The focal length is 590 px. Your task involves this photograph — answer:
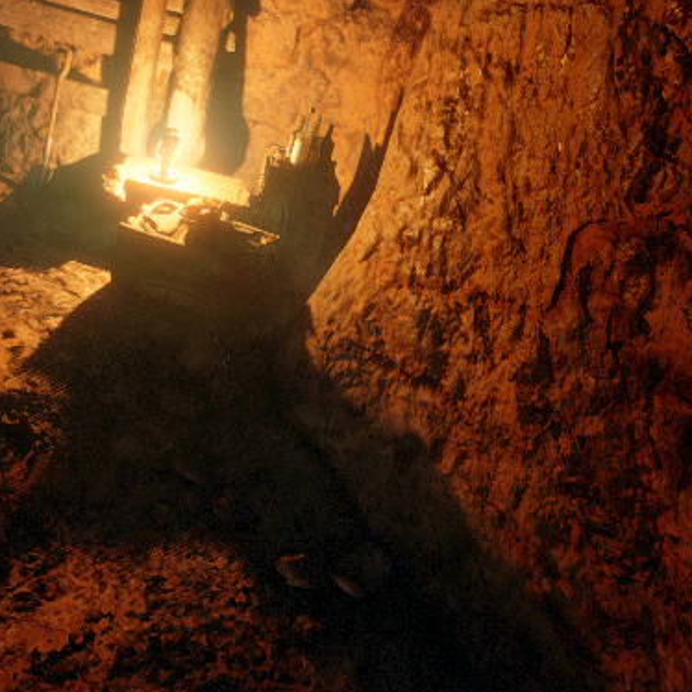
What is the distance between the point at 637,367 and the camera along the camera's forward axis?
1961 mm

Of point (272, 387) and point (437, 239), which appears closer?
point (437, 239)

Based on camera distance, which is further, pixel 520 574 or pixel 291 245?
pixel 291 245

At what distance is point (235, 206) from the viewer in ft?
15.4

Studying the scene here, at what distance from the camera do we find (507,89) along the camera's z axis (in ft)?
8.18

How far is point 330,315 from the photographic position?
12.1 ft

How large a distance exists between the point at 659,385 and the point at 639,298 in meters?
0.27

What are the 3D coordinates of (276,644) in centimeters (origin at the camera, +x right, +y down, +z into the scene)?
(-31, 127, 274)

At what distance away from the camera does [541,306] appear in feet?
7.83

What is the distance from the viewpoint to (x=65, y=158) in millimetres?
5039

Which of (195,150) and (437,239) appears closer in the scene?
(437,239)

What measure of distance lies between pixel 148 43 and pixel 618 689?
4.96m

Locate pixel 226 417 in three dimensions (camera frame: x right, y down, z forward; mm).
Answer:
(-731, 408, 3606)

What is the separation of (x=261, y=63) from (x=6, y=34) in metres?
2.28

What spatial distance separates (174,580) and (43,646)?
0.56m

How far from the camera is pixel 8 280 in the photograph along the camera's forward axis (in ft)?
12.7

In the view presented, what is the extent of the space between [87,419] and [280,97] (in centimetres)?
385

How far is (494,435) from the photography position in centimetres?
262

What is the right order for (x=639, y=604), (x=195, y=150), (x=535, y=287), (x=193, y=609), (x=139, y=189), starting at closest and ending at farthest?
(x=639, y=604), (x=535, y=287), (x=193, y=609), (x=139, y=189), (x=195, y=150)

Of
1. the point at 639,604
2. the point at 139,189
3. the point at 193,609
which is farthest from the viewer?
the point at 139,189

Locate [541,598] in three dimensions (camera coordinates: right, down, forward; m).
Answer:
(0.71, 0.92, 2.39)

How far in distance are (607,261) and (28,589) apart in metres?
2.62

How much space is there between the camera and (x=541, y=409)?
2389mm
